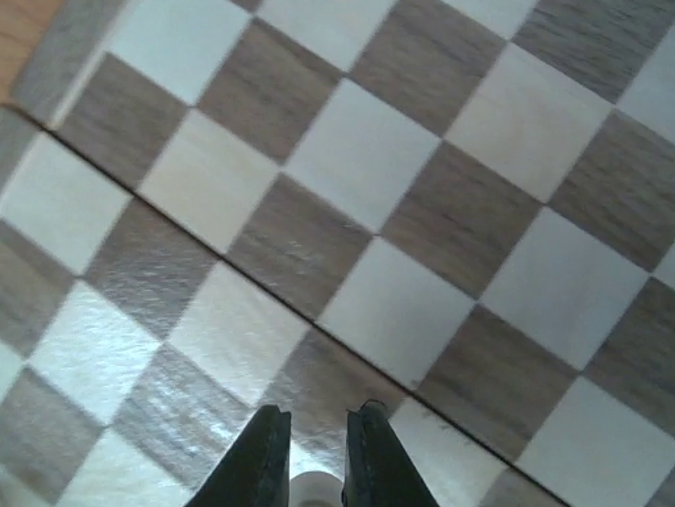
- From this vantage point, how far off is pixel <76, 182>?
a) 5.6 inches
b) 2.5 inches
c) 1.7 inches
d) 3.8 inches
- a)
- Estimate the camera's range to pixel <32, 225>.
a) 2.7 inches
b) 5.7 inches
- b)
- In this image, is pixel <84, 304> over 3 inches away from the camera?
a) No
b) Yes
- b)
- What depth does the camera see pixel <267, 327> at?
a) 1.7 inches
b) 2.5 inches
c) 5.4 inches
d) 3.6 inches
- c)
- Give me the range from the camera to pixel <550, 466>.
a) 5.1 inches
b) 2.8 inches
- a)
